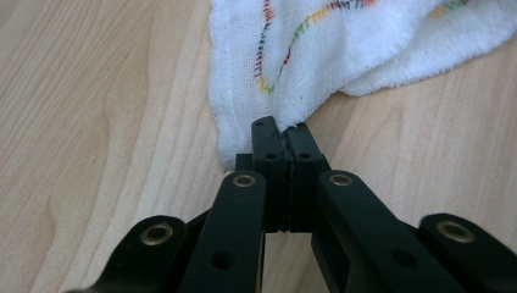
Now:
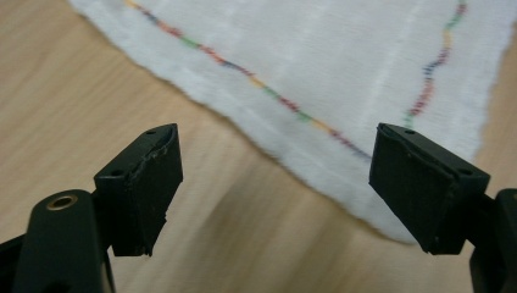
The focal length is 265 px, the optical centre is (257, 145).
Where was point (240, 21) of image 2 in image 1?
out of view
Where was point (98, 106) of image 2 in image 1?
[44, 106]
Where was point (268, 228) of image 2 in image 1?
hidden
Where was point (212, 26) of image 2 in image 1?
out of view
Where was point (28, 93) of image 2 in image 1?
out of view
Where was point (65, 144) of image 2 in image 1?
[21, 151]
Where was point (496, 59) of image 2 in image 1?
out of view
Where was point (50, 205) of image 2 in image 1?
on the gripper
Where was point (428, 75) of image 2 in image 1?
out of view
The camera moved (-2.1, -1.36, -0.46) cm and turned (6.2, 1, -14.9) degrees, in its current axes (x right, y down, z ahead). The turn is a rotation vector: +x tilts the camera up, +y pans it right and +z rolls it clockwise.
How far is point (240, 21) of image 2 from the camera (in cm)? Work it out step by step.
Same point in image 1: out of view, so can't triangulate
Depth by eye ≈ 16.7 cm
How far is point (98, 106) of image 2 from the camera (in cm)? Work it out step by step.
Same point in image 1: (44, 106)
Lens distortion: small
Corrected for the turn = (44, 106) rotated by (-6.2, -1, 14.9) degrees = (54, 81)
Parallax in x = 54 - 98 = -44 px
Pixels from centre = 54 - 257 = -203 px
Depth = (focal length × move right - pixels from centre × move ahead) / parallax = (265 × (-2.1) - (-203) × (-0.46)) / (-44) = (-556.5 - 93.38) / (-44) = -649.88 / (-44) = 14.8 cm
